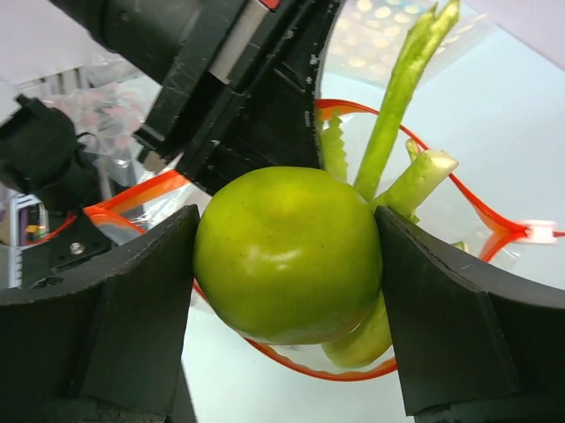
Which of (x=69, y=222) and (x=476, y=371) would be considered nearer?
(x=476, y=371)

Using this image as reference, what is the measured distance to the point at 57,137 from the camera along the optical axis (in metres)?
0.354

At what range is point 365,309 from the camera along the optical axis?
0.134 meters

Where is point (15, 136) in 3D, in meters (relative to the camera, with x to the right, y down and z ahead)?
(-0.264, -0.077, 0.331)

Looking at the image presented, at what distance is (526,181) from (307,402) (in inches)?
16.67

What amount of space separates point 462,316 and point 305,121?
10.2 cm

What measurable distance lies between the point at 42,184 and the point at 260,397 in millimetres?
309

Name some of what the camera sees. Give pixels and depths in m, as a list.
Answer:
- green pear (287, 251): 0.119 m

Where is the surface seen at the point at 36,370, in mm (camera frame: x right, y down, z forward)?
(-44, 26, 60)

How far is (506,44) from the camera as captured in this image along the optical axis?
618 millimetres

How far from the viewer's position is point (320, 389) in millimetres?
346

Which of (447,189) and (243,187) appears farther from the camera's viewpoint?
(447,189)

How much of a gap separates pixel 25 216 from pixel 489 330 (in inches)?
17.52

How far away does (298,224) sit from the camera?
12.3 cm

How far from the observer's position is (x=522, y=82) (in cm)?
58.0

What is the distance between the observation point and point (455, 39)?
64.9 centimetres

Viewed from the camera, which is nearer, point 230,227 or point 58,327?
point 58,327

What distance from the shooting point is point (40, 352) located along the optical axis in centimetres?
6.0
